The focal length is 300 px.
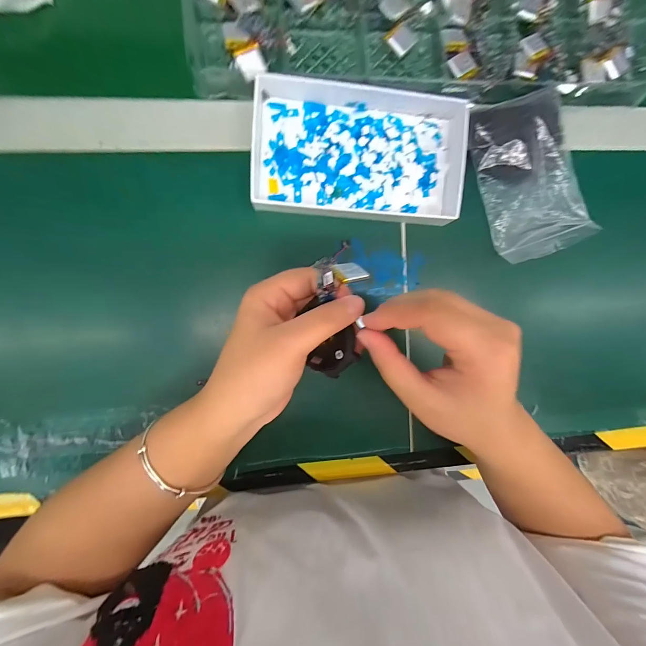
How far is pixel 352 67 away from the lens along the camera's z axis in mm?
271

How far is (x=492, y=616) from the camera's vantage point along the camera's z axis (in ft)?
0.498

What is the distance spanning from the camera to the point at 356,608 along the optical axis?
0.162m

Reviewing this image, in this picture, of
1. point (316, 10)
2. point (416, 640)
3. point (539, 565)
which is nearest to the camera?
point (416, 640)

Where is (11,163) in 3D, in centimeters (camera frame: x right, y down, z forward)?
(-45.5, -23.3, 44.3)

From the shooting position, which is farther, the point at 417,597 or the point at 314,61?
the point at 314,61

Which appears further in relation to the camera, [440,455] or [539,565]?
[440,455]

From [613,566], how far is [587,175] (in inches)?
16.01

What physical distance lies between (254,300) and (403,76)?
254mm

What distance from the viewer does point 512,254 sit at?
0.905 ft

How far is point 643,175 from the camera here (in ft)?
1.089

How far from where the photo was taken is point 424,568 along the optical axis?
0.567 feet

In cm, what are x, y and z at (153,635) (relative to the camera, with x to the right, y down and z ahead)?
(-7.8, 14.4, 14.0)

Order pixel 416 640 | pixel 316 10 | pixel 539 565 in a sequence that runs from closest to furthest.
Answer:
pixel 416 640
pixel 539 565
pixel 316 10

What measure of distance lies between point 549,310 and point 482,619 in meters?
0.416

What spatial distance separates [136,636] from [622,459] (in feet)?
2.232

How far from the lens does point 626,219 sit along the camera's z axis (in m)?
0.349

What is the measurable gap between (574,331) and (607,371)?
0.199ft

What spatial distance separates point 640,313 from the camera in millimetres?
343

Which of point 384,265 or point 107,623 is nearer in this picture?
point 107,623

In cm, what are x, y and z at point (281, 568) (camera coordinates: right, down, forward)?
(-2.4, 14.2, 17.5)

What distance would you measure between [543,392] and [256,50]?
1.789ft

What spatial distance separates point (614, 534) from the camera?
234mm
